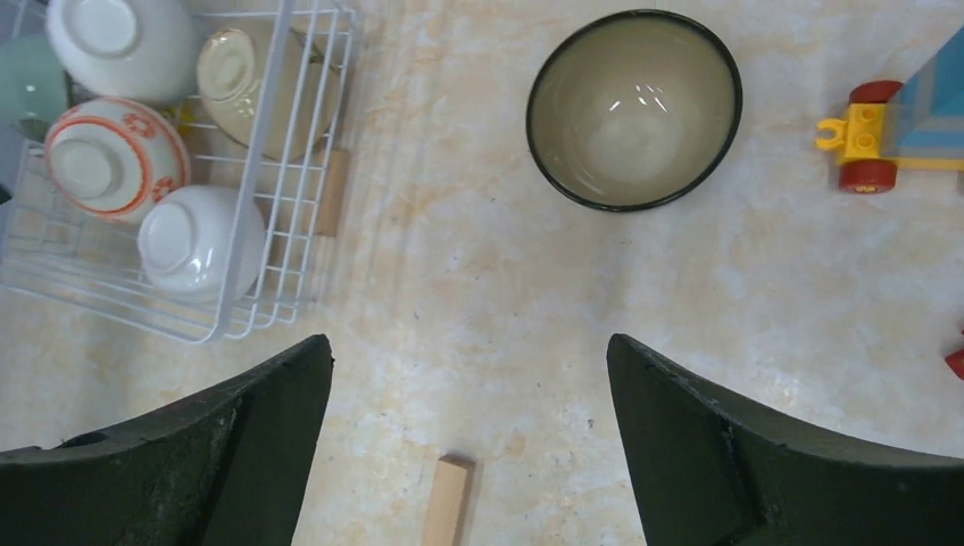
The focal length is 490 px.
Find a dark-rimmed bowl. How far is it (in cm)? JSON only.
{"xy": [633, 108], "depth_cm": 34.4}
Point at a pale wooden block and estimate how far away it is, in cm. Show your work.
Position in the image: (447, 502)
Edge pixels: (430, 497), (468, 506)
Span in the image = √((468 − 430)² + (506 − 497)²) = 39 px
Actual span ≈ 2.9 cm
Depth = focal length × actual span ÷ span in the image = 490 × 2.9 ÷ 39 = 36.4 cm
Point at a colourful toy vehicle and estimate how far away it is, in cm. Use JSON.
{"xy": [898, 125], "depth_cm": 25.7}
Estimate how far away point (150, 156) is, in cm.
41.7
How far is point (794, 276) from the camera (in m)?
0.309
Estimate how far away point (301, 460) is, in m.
0.122
